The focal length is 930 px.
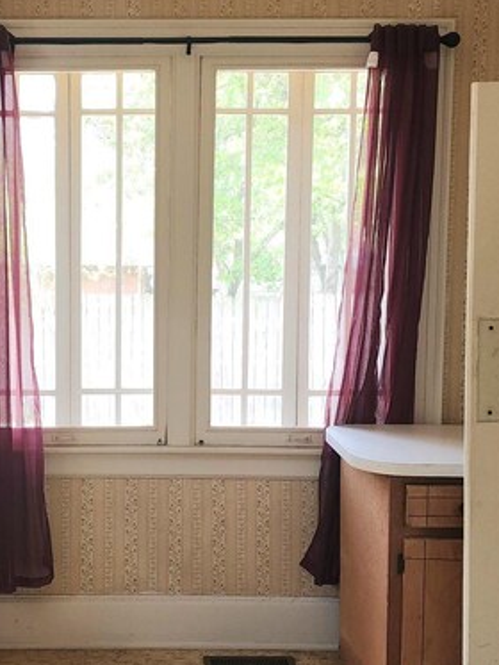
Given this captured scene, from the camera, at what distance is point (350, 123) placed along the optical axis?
348cm

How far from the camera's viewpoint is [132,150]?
11.2ft

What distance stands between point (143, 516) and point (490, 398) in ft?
4.71

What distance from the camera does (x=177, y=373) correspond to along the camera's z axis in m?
3.47

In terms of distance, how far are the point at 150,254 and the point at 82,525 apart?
106 centimetres

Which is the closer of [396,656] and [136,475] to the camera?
[396,656]

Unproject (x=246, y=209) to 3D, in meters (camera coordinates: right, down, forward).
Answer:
(-0.02, -0.45, 3.45)

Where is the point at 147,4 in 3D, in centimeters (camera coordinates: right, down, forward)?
(-38, -119, 339)

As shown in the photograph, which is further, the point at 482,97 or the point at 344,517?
the point at 344,517

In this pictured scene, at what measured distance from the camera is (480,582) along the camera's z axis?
2715 millimetres

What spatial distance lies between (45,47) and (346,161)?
1.17 meters

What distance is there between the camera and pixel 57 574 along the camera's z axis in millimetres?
3458

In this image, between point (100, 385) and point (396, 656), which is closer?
point (396, 656)

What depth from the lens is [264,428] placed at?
11.5 ft

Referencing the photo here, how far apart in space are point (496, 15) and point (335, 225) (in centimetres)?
94

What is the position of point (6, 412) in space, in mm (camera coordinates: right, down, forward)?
(-878, 290, 3255)

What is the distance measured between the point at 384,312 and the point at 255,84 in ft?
3.13

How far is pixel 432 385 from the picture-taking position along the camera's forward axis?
11.6 ft

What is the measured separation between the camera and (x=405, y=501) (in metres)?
2.88

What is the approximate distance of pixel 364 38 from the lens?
3415mm

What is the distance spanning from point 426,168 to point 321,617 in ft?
5.63
